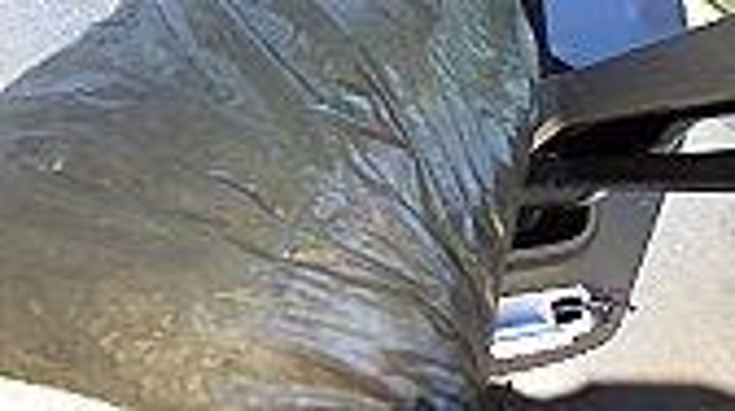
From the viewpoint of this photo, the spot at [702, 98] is 18.5 cm away.
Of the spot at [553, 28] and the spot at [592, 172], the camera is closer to the spot at [592, 172].
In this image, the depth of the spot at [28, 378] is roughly 13.1 cm.
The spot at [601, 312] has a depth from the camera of 48.3 cm.
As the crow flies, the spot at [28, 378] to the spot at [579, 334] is 51.0 cm.
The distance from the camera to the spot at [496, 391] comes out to 9.8 cm.
